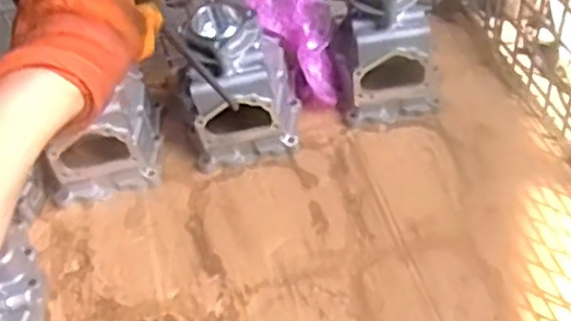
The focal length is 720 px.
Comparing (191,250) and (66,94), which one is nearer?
(66,94)

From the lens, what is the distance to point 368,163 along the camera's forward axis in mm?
1066

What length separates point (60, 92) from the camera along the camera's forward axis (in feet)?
1.314

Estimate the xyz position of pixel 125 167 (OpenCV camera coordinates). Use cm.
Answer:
(-24.2, 1.1, 109.6)

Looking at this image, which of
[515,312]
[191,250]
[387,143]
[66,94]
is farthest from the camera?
[387,143]

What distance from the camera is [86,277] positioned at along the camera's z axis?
3.221ft

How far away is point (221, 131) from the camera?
3.476 feet

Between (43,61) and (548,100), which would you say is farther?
(548,100)

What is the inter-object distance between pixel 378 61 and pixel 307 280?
13.27 inches

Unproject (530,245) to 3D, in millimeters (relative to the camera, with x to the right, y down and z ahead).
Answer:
(315, 109, 905)

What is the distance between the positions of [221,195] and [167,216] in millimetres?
82

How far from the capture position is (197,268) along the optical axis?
0.967 m

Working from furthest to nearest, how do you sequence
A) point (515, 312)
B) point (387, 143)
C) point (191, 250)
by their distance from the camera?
1. point (387, 143)
2. point (191, 250)
3. point (515, 312)

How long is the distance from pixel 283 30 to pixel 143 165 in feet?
1.003

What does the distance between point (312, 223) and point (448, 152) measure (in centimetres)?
23.5

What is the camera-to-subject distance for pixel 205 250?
3.225ft

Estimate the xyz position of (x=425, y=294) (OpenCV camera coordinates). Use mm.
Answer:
(176, 168, 890)

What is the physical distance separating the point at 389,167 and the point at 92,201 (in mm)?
442

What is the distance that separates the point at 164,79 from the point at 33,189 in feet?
0.949

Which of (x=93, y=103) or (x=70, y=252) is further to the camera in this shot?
(x=70, y=252)

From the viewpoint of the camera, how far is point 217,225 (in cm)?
101.3

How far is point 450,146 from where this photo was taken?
3.487 ft

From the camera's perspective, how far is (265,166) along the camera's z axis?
1083 millimetres
